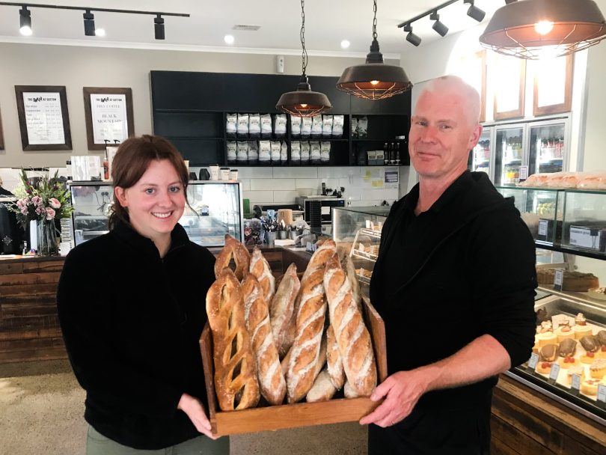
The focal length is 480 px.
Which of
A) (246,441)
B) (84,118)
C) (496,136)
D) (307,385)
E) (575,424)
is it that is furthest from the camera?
(84,118)

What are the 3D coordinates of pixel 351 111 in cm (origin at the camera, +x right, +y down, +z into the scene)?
(69, -164, 676)

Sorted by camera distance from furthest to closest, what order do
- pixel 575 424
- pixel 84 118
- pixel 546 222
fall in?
pixel 84 118 → pixel 546 222 → pixel 575 424

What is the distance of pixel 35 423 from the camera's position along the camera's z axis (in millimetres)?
2998

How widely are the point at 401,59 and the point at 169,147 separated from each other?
6.52m

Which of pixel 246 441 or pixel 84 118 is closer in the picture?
pixel 246 441

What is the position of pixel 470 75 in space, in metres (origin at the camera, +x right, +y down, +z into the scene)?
(1.97, -1.78, 5.59)

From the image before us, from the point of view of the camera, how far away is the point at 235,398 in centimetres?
93

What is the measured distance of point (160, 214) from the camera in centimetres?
125

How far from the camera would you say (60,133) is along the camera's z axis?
5.98 m

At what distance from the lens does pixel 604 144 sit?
4023 millimetres

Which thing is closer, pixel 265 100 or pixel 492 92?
pixel 492 92

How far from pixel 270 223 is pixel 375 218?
175 centimetres

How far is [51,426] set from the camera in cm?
296

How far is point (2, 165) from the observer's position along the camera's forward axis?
587 centimetres

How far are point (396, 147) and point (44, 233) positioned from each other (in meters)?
4.94

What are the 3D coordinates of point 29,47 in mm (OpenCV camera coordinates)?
(-3316, -2182, 5766)

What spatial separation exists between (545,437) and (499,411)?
0.22 m

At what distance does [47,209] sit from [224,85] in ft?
10.3

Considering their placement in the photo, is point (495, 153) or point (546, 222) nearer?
point (546, 222)

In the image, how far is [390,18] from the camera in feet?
17.0

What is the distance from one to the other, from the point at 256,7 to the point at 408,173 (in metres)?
3.60

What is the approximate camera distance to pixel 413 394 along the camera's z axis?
0.97 m
